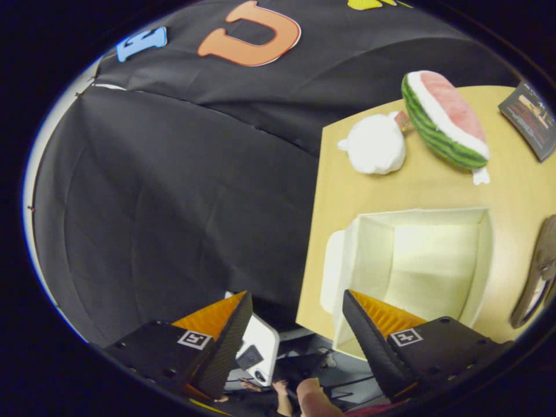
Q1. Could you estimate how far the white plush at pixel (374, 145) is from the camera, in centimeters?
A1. 33.6 cm.

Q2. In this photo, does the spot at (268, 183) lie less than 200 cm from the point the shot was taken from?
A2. Yes.

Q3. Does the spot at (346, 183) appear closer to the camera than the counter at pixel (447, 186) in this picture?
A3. No.

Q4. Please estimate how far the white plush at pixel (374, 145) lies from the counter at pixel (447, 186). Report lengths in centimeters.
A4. 19.1 cm.

